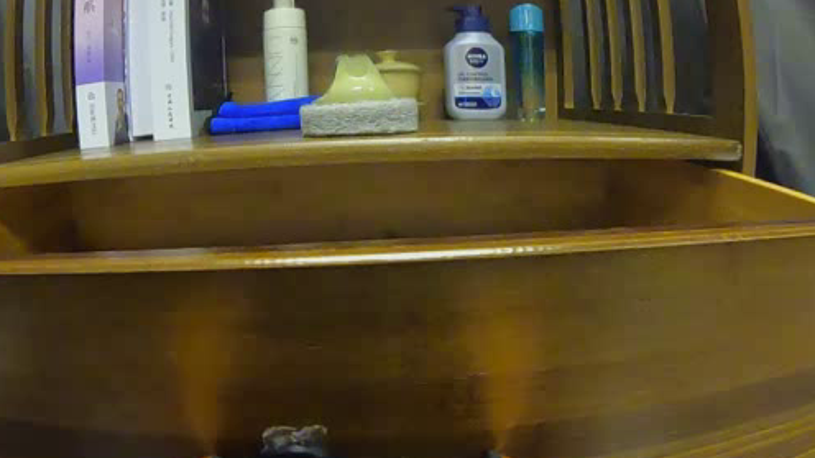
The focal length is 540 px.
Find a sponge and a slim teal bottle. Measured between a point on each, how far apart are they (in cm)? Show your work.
Sponge: pixel (388, 115), depth ≈ 30.3 cm
Slim teal bottle: pixel (526, 22), depth ≈ 48.7 cm
Difference across the image ≈ 23.8 cm
Depth difference = 48.7 - 30.3 = 18.4 cm
Total distance = √(difference across the image² + depth difference²) = √(23.8² + 18.4²) = 30.1 cm
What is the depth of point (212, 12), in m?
0.497
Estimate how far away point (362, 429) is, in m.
0.133
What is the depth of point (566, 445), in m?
0.138
